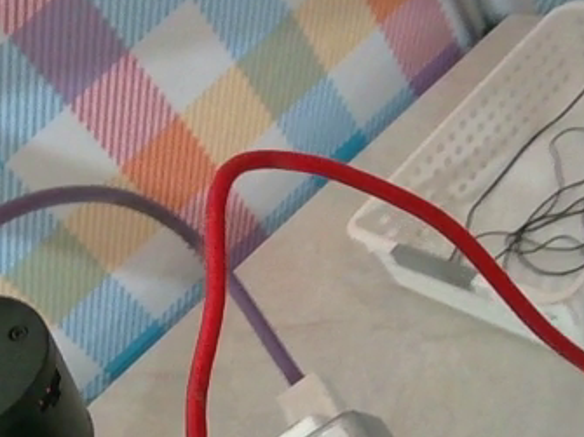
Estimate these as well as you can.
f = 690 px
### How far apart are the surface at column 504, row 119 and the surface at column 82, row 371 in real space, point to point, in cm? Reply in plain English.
Measured point to point, the surface at column 504, row 119 and the surface at column 82, row 371 are 52.9 centimetres apart.

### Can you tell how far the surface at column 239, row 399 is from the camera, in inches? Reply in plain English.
From where the picture was taken, the surface at column 239, row 399 is about 24.5 inches away.

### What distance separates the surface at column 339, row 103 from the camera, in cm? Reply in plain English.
The distance between the lens and the surface at column 339, row 103 is 87.1 centimetres.

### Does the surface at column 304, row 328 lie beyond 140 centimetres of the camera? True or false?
false

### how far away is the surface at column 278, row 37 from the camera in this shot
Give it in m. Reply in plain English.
The range from the camera to the surface at column 278, row 37 is 0.803 metres.

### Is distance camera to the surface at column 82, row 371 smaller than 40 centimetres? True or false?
false

